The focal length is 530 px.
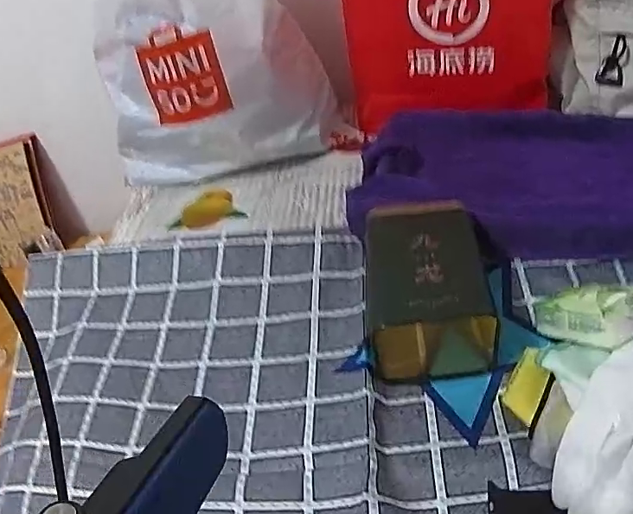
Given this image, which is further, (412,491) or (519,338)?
(519,338)

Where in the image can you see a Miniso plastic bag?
(183, 40)

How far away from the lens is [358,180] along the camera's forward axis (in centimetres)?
54.8

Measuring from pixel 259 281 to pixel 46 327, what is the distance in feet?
0.709

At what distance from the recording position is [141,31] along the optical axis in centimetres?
46.4

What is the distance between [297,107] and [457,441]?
0.379 metres

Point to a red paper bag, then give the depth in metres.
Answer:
(447, 14), 0.507 metres

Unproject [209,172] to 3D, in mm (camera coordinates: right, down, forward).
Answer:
(-122, -92, 583)

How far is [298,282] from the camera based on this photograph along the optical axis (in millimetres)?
432

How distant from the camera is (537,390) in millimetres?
295

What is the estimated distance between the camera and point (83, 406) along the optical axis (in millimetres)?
370

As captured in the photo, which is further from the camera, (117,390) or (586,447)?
(117,390)

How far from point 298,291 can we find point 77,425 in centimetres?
20.7

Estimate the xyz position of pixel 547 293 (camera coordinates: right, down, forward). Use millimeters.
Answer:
(177, 29, 382)

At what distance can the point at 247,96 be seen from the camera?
0.510m

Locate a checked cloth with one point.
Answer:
(252, 342)

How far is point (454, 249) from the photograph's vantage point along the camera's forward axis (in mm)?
350

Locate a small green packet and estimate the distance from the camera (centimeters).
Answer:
(598, 312), 29.6 centimeters

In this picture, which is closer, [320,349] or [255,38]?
[320,349]

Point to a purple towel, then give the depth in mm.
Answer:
(538, 174), 502 mm

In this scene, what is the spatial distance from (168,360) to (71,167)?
567 mm

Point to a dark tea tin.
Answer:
[430, 295]

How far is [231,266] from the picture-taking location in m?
0.452
